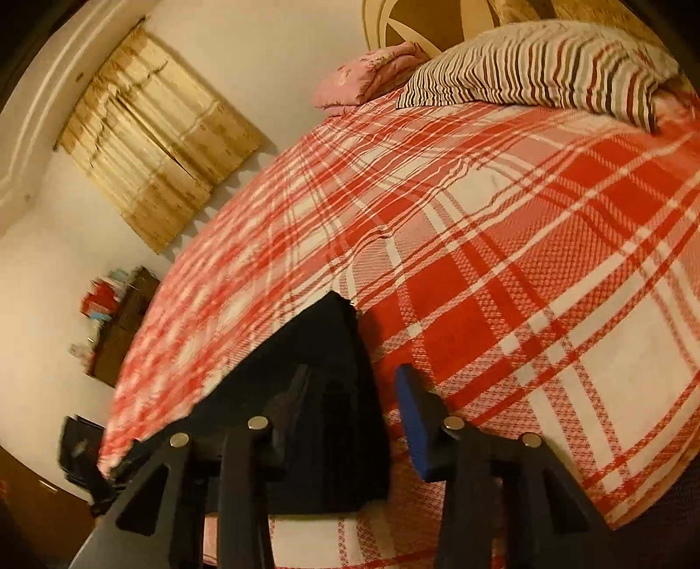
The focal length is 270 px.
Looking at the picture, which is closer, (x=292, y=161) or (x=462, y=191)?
(x=462, y=191)

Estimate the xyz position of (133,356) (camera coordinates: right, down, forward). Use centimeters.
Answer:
(-91.1, 23.1, 82.5)

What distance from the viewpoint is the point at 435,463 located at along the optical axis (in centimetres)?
6.3

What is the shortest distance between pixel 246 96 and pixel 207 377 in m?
2.285

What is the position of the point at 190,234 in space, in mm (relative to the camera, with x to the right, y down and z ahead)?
(-1587, -658, 2248)

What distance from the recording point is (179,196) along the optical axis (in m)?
1.928

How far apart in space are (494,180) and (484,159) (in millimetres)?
50

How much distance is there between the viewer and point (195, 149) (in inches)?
67.66

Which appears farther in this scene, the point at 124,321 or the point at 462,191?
the point at 124,321

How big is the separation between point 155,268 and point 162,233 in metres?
0.506

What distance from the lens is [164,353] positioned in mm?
558

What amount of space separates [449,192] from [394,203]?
7.5 cm

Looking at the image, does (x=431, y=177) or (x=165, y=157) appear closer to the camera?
(x=431, y=177)

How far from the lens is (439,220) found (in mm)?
180

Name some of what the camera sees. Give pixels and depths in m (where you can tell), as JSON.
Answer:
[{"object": "dark cabinet", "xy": [127, 324], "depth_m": 1.806}, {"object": "folded pink cloth", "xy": [372, 75], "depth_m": 0.745}, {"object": "striped pillow", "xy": [547, 66]}]

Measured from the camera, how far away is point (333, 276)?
236mm

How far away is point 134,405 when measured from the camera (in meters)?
0.536

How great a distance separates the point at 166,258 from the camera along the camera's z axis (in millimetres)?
2316
